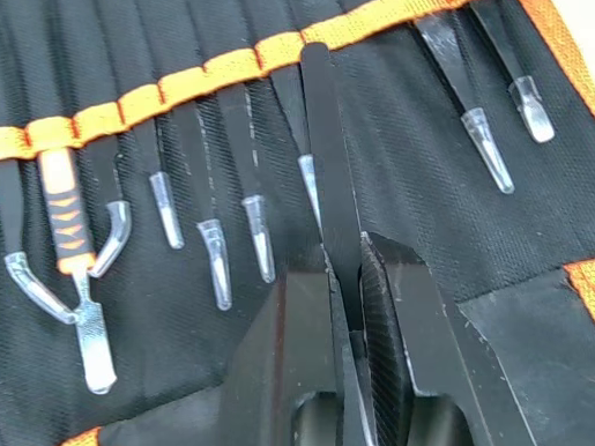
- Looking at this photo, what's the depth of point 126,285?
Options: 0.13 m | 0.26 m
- 0.13 m
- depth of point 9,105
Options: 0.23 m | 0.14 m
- 0.14 m
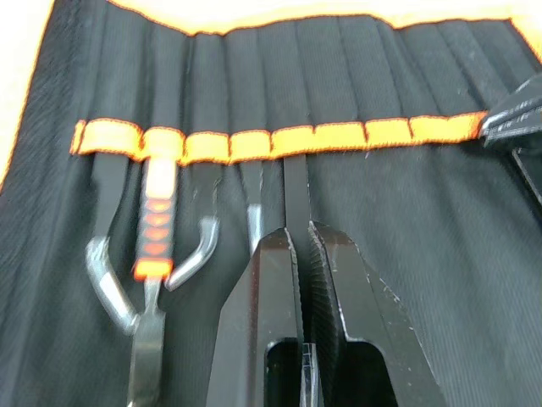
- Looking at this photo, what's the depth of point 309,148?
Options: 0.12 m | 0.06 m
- 0.12 m
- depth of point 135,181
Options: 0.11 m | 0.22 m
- 0.11 m
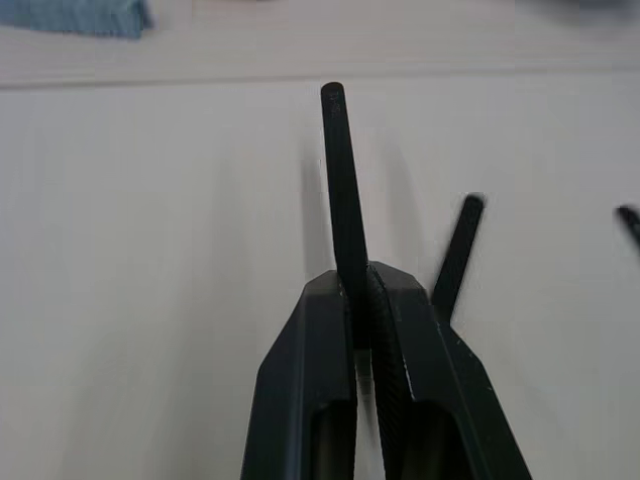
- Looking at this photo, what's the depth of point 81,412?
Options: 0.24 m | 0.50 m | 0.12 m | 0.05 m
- 0.12 m
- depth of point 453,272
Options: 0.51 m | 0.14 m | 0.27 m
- 0.14 m
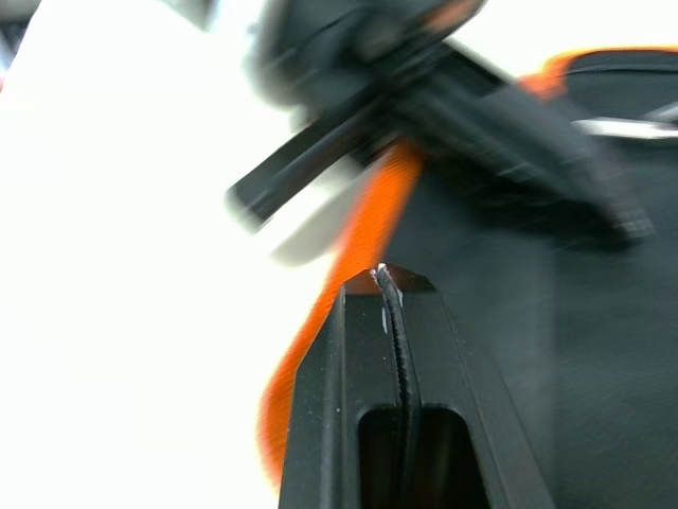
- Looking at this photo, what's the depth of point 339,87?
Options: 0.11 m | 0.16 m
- 0.11 m
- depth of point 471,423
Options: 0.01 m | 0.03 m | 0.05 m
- 0.05 m
